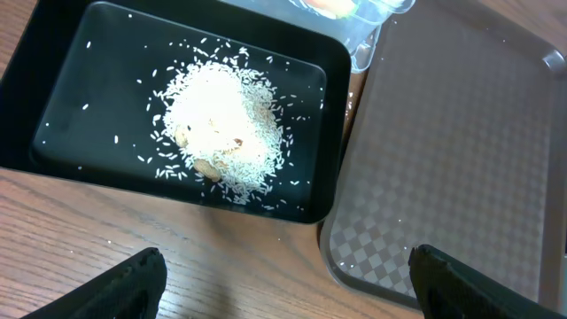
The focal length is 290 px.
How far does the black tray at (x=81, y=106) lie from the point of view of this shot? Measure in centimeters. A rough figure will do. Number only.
25
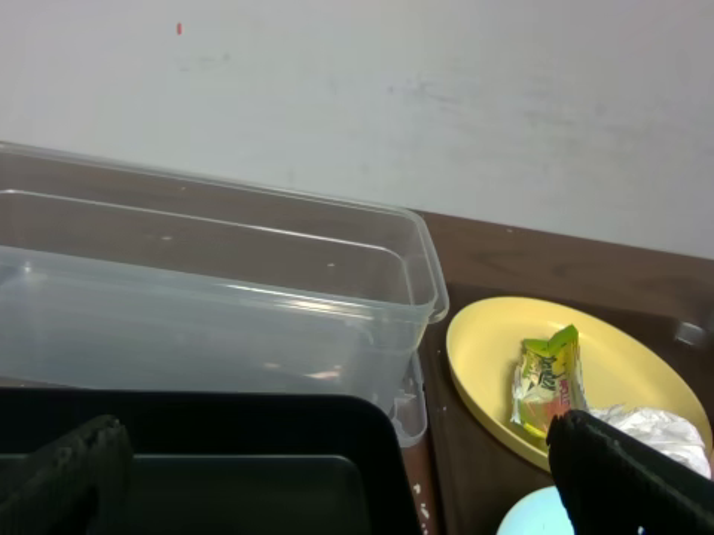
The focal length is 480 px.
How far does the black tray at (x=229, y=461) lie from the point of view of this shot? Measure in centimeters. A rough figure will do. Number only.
27
